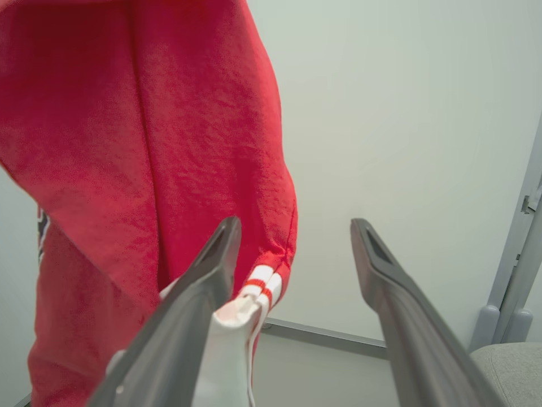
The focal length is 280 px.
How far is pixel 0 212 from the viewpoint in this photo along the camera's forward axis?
0.49 m

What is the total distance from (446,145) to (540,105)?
6.81 inches

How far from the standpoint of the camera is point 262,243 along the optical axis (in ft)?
0.50

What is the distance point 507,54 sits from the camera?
1.521 feet

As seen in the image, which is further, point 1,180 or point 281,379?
point 281,379

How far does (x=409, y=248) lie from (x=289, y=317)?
1.216ft

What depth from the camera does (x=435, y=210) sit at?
578 millimetres

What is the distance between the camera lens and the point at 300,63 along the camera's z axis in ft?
1.86

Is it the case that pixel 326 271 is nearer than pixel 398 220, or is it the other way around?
pixel 398 220

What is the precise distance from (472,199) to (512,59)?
0.888ft

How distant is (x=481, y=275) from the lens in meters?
0.58

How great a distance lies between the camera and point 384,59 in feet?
1.72

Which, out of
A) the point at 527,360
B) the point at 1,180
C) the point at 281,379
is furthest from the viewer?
the point at 281,379

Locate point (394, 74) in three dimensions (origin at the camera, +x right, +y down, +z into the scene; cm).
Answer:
(24.4, -25.4, 52.7)

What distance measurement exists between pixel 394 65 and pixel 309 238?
419 millimetres

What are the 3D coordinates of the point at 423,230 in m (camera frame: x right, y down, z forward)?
(0.340, 0.061, 0.597)

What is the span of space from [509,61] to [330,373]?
2.583 feet

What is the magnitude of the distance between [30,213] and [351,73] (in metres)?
0.69

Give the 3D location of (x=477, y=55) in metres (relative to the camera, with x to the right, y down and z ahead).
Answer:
(0.382, -0.273, 0.478)

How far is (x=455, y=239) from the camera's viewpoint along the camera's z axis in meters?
0.58

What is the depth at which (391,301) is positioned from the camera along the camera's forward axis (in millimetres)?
73

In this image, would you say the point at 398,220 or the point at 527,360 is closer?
the point at 527,360

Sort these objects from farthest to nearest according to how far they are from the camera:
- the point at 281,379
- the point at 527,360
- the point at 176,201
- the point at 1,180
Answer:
the point at 281,379 > the point at 1,180 > the point at 527,360 > the point at 176,201
